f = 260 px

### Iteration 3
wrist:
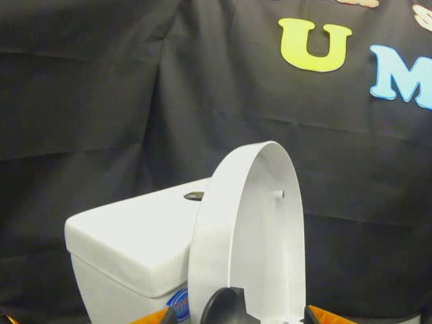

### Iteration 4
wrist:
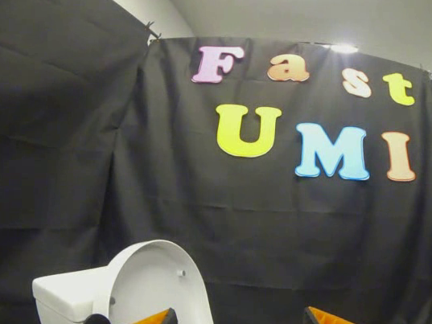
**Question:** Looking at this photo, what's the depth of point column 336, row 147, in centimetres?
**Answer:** Roughly 119.2 cm from the viewpoint.

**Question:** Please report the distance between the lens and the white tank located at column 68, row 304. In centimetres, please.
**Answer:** It's roughly 25.4 cm from the lens.

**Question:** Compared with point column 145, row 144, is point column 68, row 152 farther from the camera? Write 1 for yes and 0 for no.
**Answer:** 0

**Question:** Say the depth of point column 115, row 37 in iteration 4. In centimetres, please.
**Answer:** That's 125.7 cm.

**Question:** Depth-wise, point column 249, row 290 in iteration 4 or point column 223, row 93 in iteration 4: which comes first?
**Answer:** It looks like point column 249, row 290 in iteration 4 is nearer.

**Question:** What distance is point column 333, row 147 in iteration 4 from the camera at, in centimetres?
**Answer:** Looks like 119.6 cm.

